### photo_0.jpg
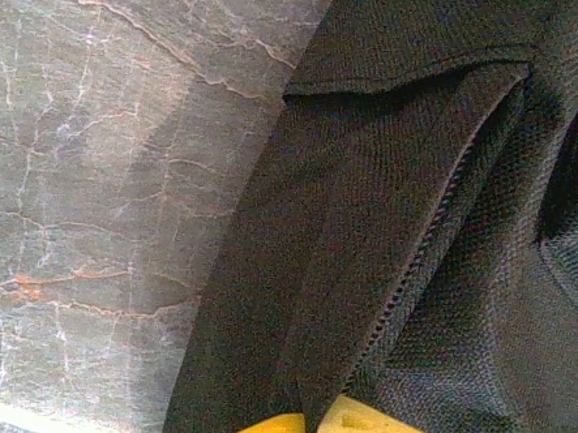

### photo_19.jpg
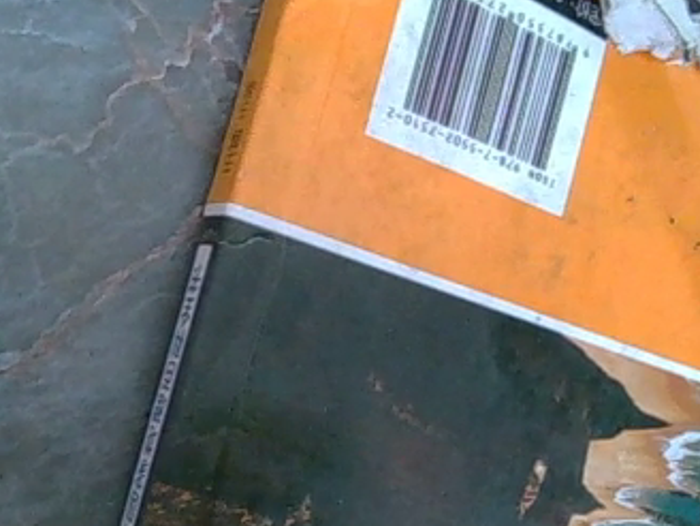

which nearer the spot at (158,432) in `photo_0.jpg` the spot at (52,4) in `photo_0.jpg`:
The spot at (52,4) in `photo_0.jpg`.
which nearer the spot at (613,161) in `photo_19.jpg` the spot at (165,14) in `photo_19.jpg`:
The spot at (165,14) in `photo_19.jpg`.
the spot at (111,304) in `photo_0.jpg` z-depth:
0.19 m.
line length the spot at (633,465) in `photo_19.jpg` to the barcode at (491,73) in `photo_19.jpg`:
0.07 m.
